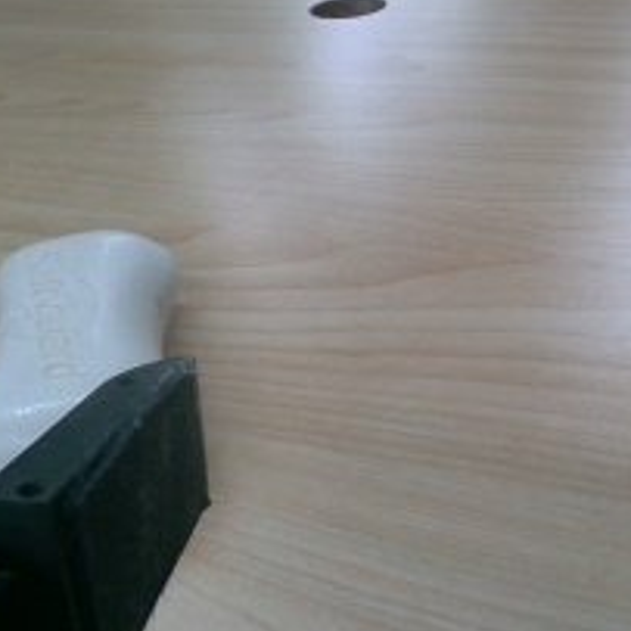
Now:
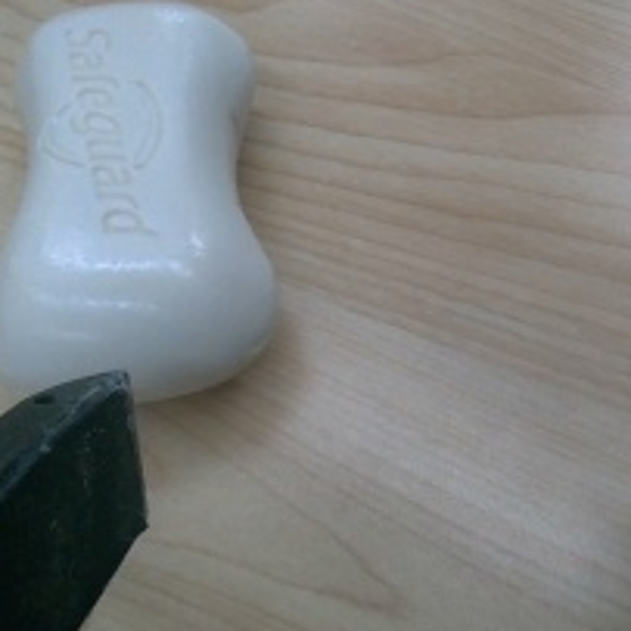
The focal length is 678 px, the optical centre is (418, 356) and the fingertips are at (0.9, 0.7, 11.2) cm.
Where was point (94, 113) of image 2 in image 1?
[44, 304]
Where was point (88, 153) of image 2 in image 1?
[37, 330]
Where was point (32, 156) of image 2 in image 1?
out of view
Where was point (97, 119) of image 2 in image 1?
[46, 308]
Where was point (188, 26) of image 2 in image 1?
[123, 242]
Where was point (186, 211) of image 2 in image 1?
[113, 358]
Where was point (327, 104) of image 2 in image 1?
[242, 293]
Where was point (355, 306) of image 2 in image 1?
[267, 433]
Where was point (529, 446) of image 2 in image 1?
[422, 517]
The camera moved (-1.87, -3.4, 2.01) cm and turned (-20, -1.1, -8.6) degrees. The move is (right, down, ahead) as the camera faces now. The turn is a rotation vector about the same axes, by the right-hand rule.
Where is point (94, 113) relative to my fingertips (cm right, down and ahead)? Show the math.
In image 1: (44, 304)
Lens distortion: small
Corrected for the turn = (44, 304) rotated by (20, 1.1, 8.6) degrees = (53, -12)
Shift in y = -12 - 113 = -125 px
Pixels from centre = -12 - 356 = -368 px
Depth = (focal length * move down - pixels from centre * move ahead) / shift = (678 * (-3.4) - (-368) * 2.01) / (-125) = (-2305.2 - (-739.68)) / (-125) = -1565.52 / (-125) = 12.5 cm
Right of the camera = (x - centre x) * depth / focal length = (94 - 418) * 12.5 / 678 = -6.0 cm
Down from the camera = (y - centre y) * depth / focal length = (113 - 356) * 12.5 / 678 = -4.5 cm
From the fingertips = (right, down, depth) - fingertips = (-6.0, -4.5, 12.5) - (0.9, 0.7, 11.2) = (-6.9, -5.2, 1.3) cm
Between the fingers? no
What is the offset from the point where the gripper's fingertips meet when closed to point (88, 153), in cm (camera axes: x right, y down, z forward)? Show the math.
In image 1: (37, 330)
Lens distortion: small
Corrected for the turn = (37, 330) rotated by (20, 1.1, 8.6) degrees = (46, 19)
Shift in y = 19 - 153 = -134 px
Pixels from centre = 19 - 356 = -337 px
Depth = (focal length * move down - pixels from centre * move ahead) / shift = (678 * (-3.4) - (-337) * 2.01) / (-134) = (-2305.2 - (-677.37)) / (-134) = -1627.83 / (-134) = 12.1 cm
Right of the camera = (x - centre x) * depth / focal length = (88 - 418) * 12.1 / 678 = -5.9 cm
Down from the camera = (y - centre y) * depth / focal length = (153 - 356) * 12.1 / 678 = -3.6 cm
From the fingertips = (right, down, depth) - fingertips = (-5.9, -3.6, 12.1) - (0.9, 0.7, 11.2) = (-6.8, -4.3, 0.9) cm
Between the fingers? no
